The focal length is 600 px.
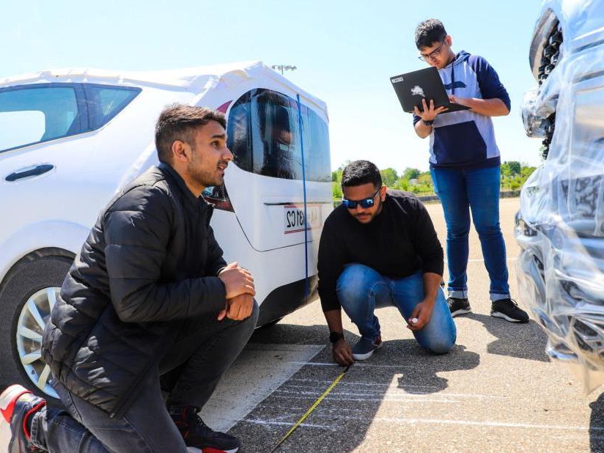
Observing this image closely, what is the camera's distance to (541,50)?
215 cm

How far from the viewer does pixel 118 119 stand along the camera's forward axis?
8.42ft

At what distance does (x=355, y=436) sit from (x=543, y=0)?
170 centimetres

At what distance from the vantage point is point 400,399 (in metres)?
2.66

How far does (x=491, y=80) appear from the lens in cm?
397

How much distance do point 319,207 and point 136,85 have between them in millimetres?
1464

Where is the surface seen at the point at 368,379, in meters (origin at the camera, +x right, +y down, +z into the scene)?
(0.33, 0.76, 2.98)

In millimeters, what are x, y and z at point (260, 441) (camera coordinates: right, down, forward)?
(-157, 819, 2298)

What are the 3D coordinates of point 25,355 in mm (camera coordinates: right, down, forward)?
(-1186, 554, 2603)

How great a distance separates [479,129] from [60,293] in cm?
290

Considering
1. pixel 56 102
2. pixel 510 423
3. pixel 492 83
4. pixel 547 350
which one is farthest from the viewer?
pixel 492 83

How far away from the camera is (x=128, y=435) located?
1806mm

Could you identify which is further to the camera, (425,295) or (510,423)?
(425,295)

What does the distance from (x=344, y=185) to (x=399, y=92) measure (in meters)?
1.04

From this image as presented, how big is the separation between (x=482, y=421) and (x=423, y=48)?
2.54 meters

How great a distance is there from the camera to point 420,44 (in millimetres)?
3967

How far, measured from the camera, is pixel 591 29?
1593 mm

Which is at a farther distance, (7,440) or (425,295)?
(425,295)

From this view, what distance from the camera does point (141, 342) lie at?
1.92 m

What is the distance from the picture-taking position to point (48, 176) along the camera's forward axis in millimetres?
2560

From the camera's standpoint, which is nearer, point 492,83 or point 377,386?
point 377,386

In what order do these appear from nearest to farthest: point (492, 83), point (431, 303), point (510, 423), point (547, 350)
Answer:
point (547, 350), point (510, 423), point (431, 303), point (492, 83)

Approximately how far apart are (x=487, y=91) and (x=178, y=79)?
2.24 meters
